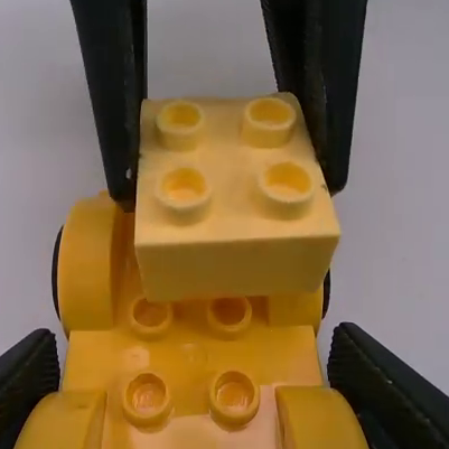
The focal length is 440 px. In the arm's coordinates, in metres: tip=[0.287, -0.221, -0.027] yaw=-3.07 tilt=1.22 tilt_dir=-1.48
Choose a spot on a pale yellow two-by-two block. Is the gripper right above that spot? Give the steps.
Pale yellow two-by-two block: at (239, 223)
Where the gripper would land: (194, 351)
Gap right in the picture ~ 0.010 m
Gap up in the picture ~ 0.005 m
Picture right, in the arm's axes = (cos(yaw), sin(yaw)) = (cos(-3.07), sin(-3.07)) = (-0.997, -0.072)
Picture up, in the arm's axes = (-sin(yaw), cos(yaw)) = (0.072, -0.997)
Move = gap right * picture right + gap up * picture up = 0.010 * (-0.997, -0.072) + 0.005 * (0.072, -0.997) = (-0.010, -0.006) m
Goal = tip + move = (0.287, -0.221) + (-0.010, -0.006) = (0.277, -0.227) m
Length of the move = sqrt((-0.010)**2 + (-0.006)**2) = 0.012 m
Lined up (within 0.02 m)? 0.012 < 0.02, so yes
